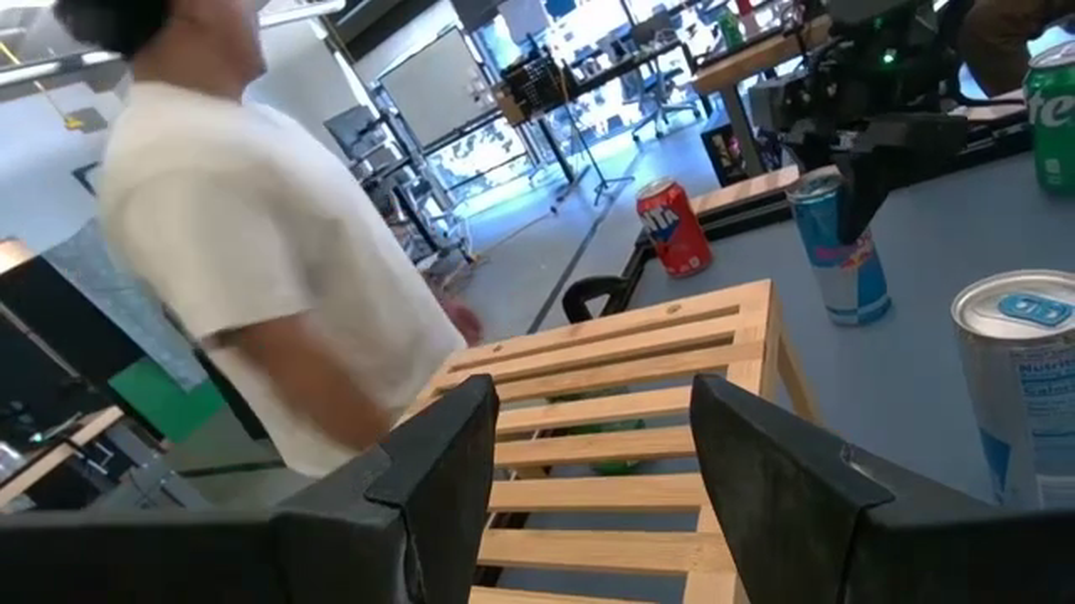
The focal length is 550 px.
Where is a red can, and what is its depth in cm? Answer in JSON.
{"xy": [669, 220], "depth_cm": 70.4}
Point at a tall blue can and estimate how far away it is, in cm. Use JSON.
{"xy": [849, 270], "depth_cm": 48.3}
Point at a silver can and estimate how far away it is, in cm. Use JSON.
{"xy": [1013, 316], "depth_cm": 24.7}
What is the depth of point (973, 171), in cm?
61.5
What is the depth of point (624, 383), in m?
0.30
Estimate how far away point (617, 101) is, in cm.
459.9
